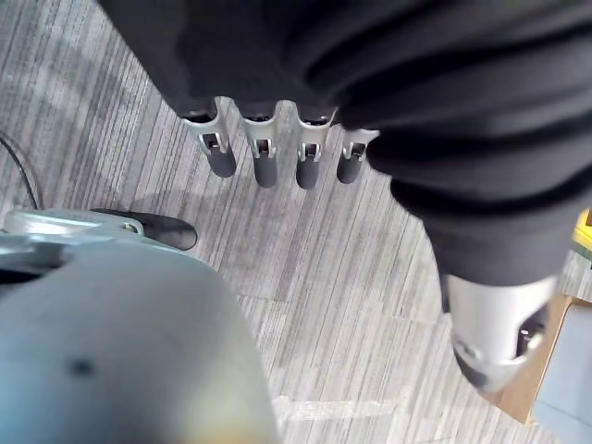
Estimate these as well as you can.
the point at 409,286 depth: 85.6 cm
the point at 546,305 depth: 6.8 cm
the point at 458,157 depth: 5.2 cm
the point at 341,318 depth: 76.8 cm
the point at 185,345 depth: 10.9 cm
